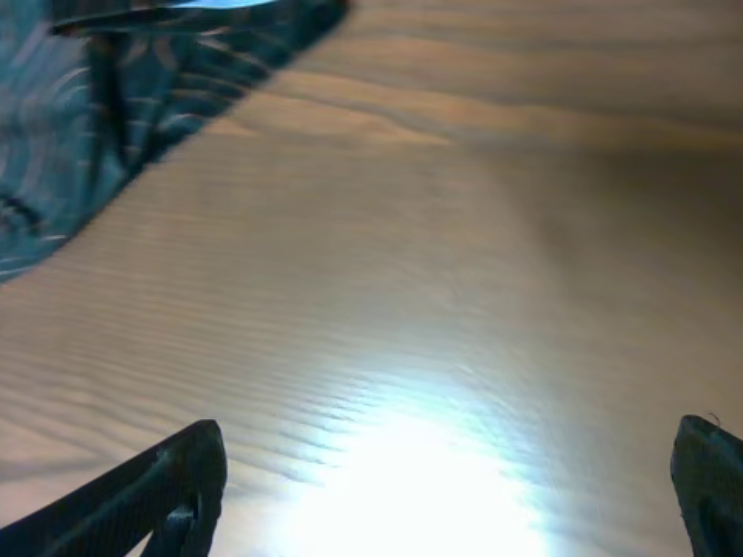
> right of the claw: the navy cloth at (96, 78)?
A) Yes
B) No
B
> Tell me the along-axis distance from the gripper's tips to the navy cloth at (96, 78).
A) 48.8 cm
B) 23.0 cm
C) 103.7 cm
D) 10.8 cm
B
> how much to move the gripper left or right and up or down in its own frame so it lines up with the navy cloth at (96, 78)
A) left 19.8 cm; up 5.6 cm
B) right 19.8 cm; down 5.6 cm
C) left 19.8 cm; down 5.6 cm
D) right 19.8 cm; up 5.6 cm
A
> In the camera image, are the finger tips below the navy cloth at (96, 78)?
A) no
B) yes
B
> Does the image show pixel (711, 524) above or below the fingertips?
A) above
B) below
B
